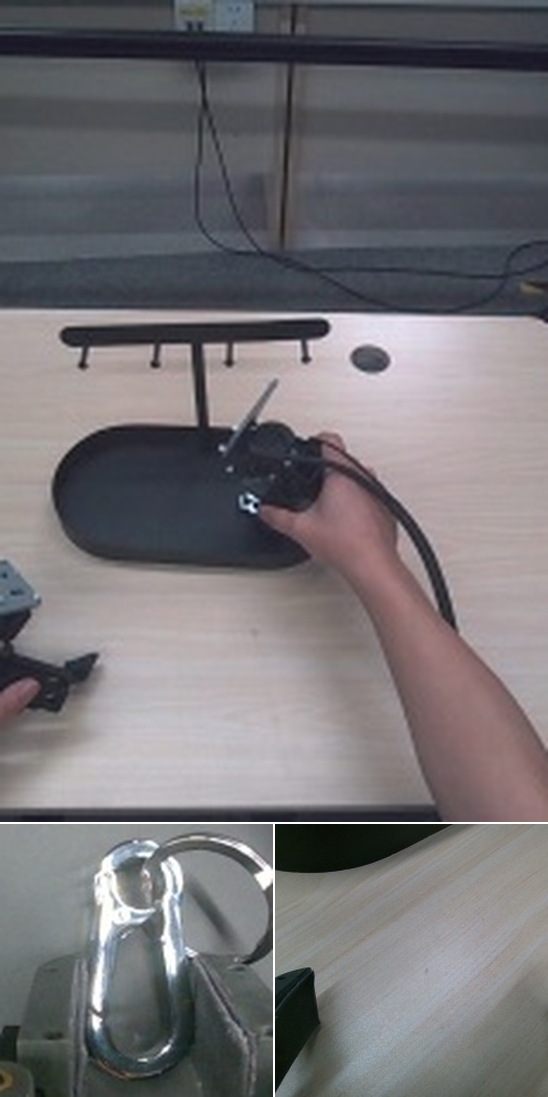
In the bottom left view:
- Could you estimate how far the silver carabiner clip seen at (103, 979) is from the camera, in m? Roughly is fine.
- Close to 0.09 m.
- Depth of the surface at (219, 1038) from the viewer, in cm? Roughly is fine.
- Approximately 8 cm.
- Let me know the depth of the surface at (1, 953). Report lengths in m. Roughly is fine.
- 0.11 m or so.
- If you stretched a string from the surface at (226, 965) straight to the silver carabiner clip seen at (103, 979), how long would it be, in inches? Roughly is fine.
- I'd say 1 in.
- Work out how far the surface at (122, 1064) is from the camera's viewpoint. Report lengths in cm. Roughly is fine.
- Its depth is about 10 cm.
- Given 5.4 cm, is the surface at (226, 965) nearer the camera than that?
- No.
